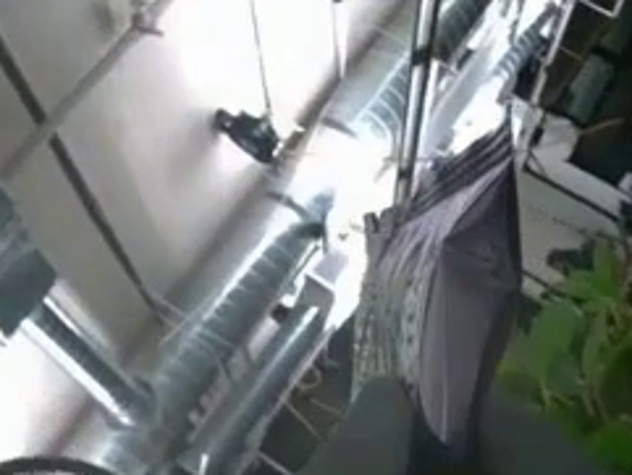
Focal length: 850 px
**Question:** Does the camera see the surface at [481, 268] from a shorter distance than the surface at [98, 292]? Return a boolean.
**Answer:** True

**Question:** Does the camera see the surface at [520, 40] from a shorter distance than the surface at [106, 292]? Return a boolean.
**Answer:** False

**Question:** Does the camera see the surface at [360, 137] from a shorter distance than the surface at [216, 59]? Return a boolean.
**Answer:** False

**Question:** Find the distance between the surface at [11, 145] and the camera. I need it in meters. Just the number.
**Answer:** 3.08

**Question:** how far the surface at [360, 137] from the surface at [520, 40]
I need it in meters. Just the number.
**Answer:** 1.21

